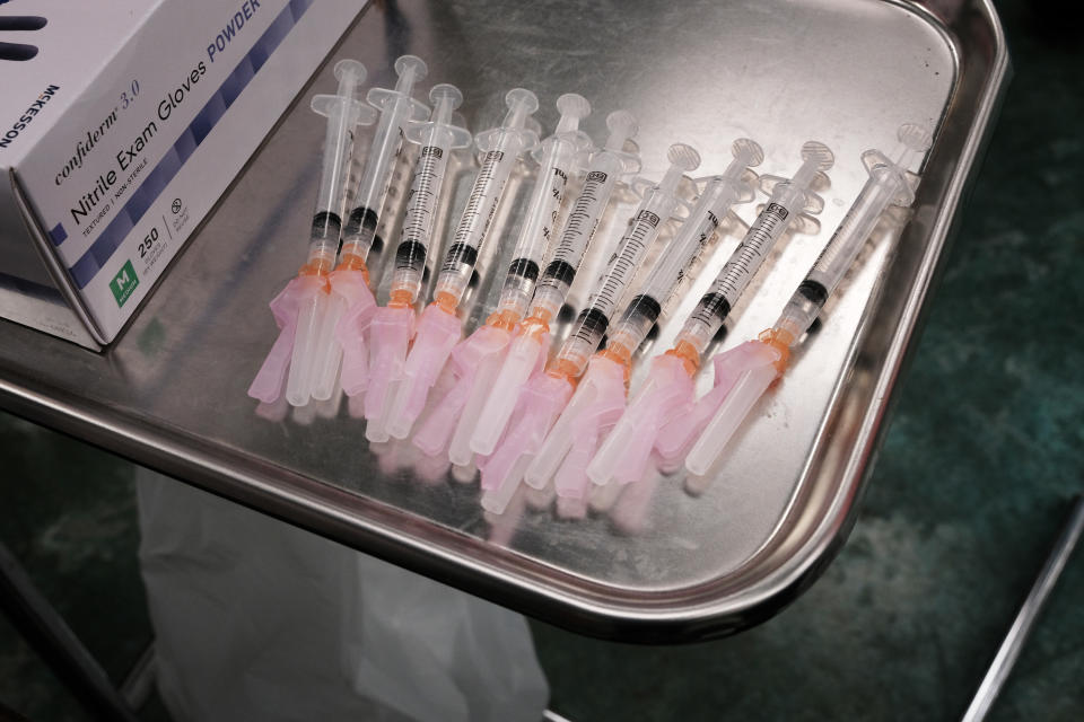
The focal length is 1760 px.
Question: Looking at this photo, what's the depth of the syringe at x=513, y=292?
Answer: 66.4 centimeters.

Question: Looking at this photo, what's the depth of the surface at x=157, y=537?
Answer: 82.6 centimeters.

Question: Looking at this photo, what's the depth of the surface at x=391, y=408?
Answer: 63.9 centimeters.

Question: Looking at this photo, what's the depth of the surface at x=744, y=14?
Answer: 77.1 centimeters.

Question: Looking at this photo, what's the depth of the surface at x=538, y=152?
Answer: 70.1 centimeters.

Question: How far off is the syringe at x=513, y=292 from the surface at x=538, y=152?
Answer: 6.9 centimeters.

